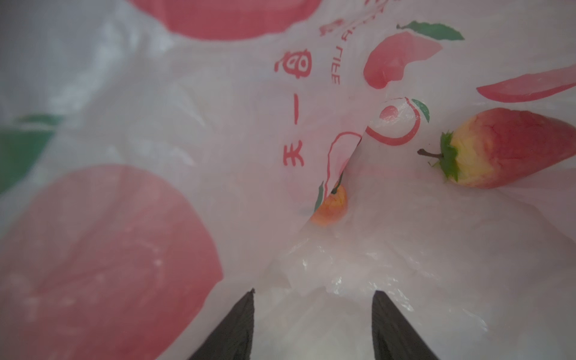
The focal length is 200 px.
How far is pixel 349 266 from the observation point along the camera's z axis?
182 millimetres

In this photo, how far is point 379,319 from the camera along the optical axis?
83mm

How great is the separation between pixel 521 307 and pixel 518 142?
11.0 centimetres

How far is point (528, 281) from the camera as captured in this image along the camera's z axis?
5.70 inches

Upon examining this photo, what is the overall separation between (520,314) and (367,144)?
0.164 m

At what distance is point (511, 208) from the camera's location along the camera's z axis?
15.9 centimetres

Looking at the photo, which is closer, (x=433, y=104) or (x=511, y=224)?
(x=511, y=224)

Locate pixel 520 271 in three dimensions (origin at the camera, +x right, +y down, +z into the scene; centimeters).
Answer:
(16.2, 6.0, 14.8)

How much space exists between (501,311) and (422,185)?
0.100m

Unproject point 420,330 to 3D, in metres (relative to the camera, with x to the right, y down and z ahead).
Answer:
(0.093, 0.107, 0.156)

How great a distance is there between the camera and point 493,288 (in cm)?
15.0

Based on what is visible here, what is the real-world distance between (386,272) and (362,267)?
0.064 ft

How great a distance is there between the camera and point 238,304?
0.082 metres

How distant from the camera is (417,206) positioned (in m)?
0.178

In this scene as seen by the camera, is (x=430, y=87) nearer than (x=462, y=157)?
No

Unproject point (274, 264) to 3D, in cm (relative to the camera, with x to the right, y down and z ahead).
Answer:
(-2.5, 7.5, 20.1)

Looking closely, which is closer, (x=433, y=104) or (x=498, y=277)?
(x=498, y=277)

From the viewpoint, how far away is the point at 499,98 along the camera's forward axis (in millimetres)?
175

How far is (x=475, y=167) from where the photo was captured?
15.1 centimetres

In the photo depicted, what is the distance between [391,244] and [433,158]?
8.2cm

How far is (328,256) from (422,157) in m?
0.122
